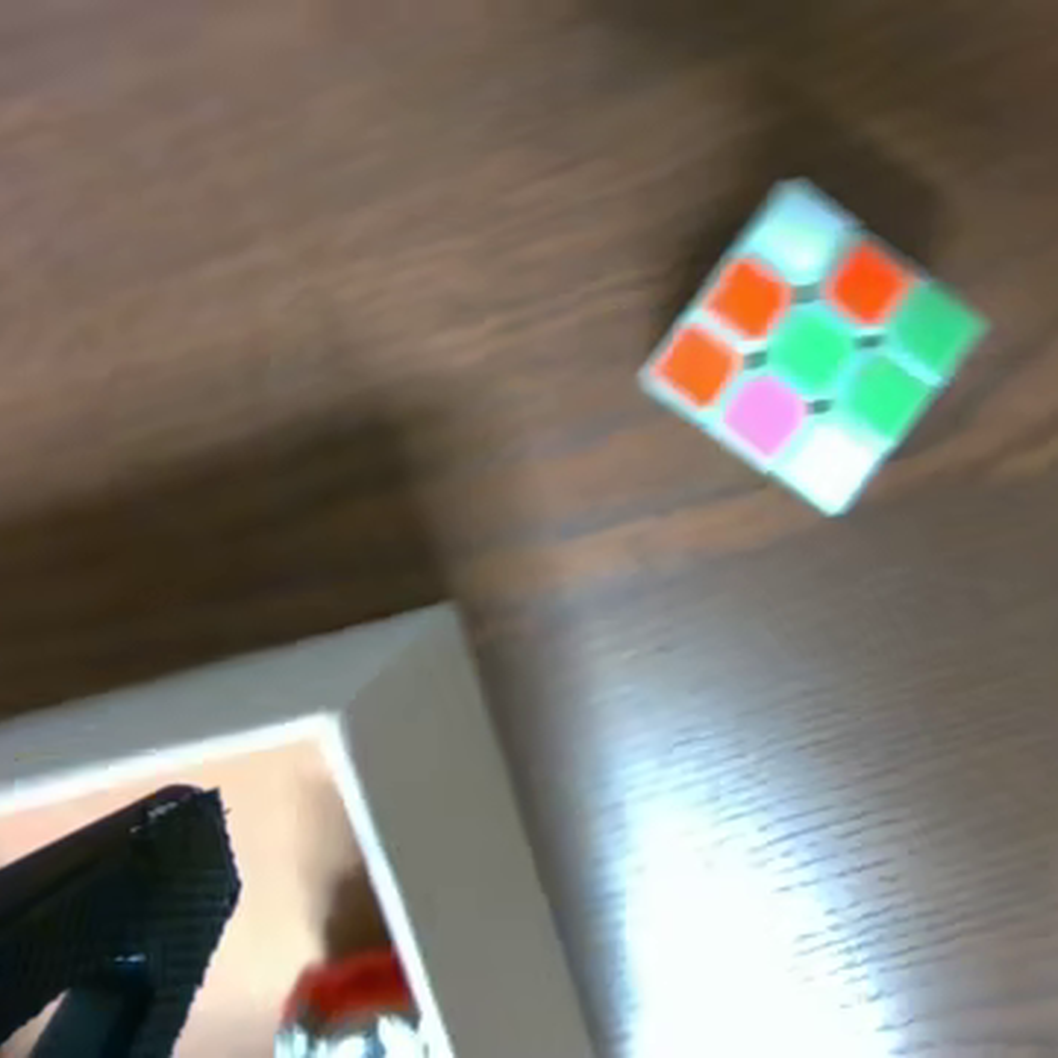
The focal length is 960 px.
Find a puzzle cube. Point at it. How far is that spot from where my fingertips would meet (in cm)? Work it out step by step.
Where the fingertips would meet: pixel (662, 875), depth: about 9.5 cm
Puzzle cube: pixel (821, 339), depth: about 21.5 cm
Forward = object depth - fingertip depth = 21.5 - 9.5 = 12.0 cm
Right of the fingertips: about 3.6 cm
Down from the fingertips: about -7.7 cm
Total distance = sqrt(forward^2 + right^2 + down^2) = sqrt(12.0^2 + 3.6^2 + (-7.7)^2) = 14.7 cm
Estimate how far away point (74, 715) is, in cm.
26.4
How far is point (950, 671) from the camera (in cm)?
28.2
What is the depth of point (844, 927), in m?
0.29
